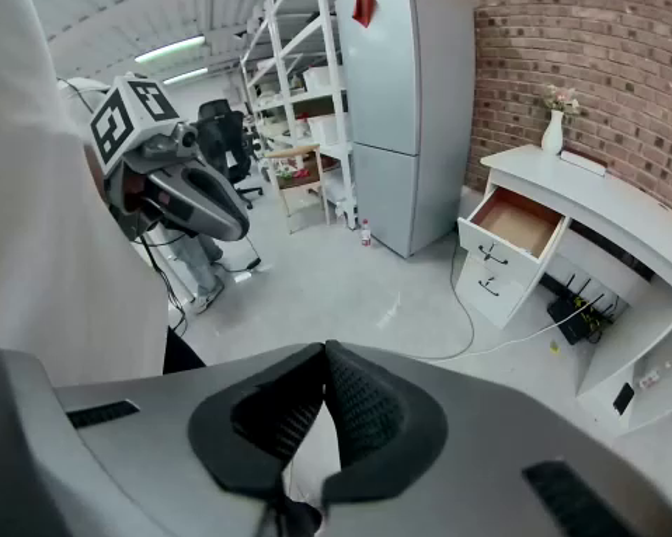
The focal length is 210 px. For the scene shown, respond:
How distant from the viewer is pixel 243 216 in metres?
0.200

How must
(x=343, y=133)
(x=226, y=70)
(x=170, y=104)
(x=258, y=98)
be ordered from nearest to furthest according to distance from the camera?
(x=170, y=104), (x=343, y=133), (x=258, y=98), (x=226, y=70)

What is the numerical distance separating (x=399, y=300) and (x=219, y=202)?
119.5 centimetres

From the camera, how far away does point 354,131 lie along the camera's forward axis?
1185 millimetres

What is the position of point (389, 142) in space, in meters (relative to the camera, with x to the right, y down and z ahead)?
(0.302, -0.672, 1.014)

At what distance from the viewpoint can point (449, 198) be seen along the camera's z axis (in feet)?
4.344

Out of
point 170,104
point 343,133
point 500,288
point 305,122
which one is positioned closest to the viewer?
point 170,104

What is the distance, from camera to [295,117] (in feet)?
6.221

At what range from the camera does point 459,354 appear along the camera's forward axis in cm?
97.6

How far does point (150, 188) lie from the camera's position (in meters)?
0.156

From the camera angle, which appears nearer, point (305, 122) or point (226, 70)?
point (305, 122)

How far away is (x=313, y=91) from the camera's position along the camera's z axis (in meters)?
1.252

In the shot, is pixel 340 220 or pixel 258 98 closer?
pixel 340 220

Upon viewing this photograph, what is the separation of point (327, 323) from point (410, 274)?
61.8 cm

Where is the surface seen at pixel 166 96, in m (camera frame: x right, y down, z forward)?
(-0.176, -0.173, 0.135)

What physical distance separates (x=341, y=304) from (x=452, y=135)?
3.903ft

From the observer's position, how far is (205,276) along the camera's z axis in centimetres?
137.8

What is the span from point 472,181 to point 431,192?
46.0cm

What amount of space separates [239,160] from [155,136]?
237.2 centimetres

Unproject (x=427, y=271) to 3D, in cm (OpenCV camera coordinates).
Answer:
(60.1, 2.9, 137.3)

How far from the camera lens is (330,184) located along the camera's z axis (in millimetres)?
1752

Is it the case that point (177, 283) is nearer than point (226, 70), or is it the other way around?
point (177, 283)

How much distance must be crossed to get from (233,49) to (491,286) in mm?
5352
